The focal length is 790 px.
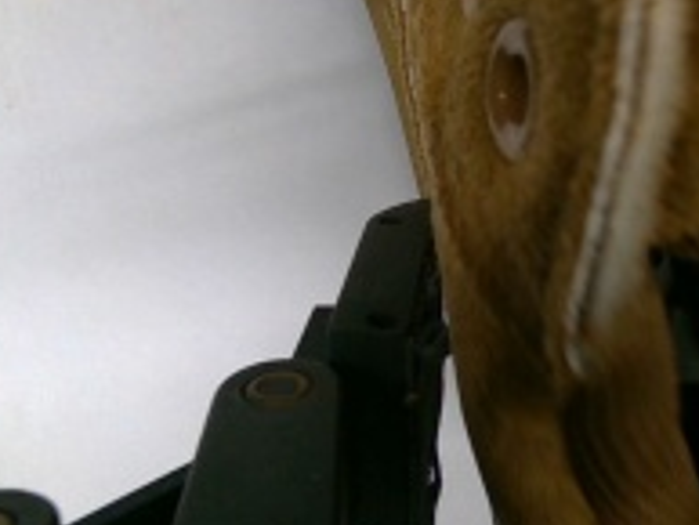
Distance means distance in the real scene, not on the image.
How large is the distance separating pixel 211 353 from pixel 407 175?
0.219ft

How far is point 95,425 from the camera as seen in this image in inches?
8.41

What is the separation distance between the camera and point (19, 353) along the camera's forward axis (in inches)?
8.30

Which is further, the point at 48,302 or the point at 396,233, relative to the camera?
the point at 48,302

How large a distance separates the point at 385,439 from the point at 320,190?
0.407 ft

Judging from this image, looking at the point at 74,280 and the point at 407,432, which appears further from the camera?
the point at 74,280

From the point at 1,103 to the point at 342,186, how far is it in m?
0.081

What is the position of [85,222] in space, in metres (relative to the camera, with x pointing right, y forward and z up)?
(-0.063, 0.202, 0.010)

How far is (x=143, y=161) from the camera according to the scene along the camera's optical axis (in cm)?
19.8

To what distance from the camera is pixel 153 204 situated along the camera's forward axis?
200 mm

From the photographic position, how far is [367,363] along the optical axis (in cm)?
7.7

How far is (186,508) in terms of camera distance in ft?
0.198

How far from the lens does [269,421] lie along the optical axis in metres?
0.069

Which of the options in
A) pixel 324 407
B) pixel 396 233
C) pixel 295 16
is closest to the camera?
pixel 324 407

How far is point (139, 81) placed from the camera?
0.636ft

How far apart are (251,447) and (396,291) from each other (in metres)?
0.024

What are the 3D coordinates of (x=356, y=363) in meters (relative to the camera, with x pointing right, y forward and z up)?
(0.001, 0.077, -0.010)

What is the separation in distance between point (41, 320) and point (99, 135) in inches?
1.91

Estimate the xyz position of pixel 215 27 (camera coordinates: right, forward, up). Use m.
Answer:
(-0.031, 0.190, 0.056)

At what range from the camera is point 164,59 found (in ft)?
0.631

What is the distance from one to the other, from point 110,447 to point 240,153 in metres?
0.083

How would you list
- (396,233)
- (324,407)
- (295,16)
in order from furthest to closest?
(295,16) → (396,233) → (324,407)
